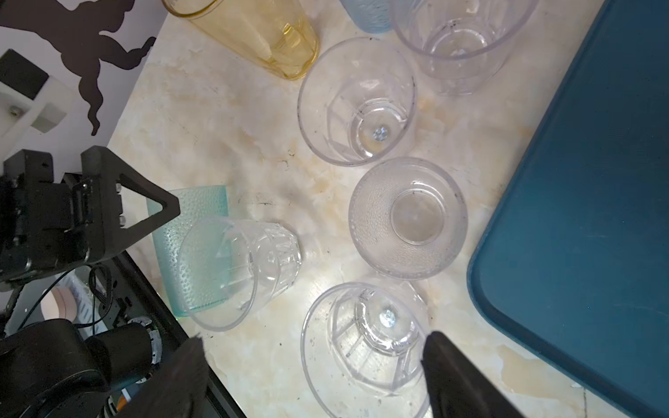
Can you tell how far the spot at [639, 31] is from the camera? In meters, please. Approximately 0.215 meters.
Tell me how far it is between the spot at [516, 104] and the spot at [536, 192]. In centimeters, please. Somewhere around 6.7 centimeters.
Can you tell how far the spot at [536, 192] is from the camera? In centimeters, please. 23.3 centimeters or so.
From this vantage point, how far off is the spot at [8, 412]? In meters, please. 0.225 meters or so.
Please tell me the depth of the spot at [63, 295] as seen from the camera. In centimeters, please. About 41.0 centimeters from the camera.
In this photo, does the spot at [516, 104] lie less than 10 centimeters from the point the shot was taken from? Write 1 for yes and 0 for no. 0
